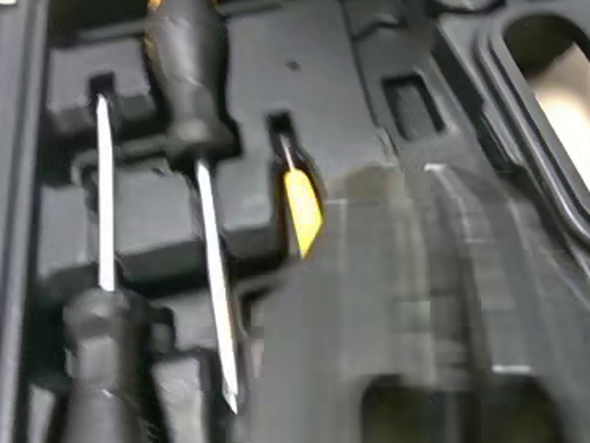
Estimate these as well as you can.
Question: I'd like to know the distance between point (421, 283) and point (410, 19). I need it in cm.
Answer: It's about 17.4 centimeters.

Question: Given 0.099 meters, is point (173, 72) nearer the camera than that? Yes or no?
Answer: No

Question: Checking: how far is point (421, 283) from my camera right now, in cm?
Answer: Maybe 6.2 centimeters.

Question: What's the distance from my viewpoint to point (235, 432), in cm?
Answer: Roughly 14.2 centimeters from the viewpoint.

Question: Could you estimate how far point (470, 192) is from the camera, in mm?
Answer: Its depth is about 73 millimeters.

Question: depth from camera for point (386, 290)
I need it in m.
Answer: Looks like 0.062 meters.

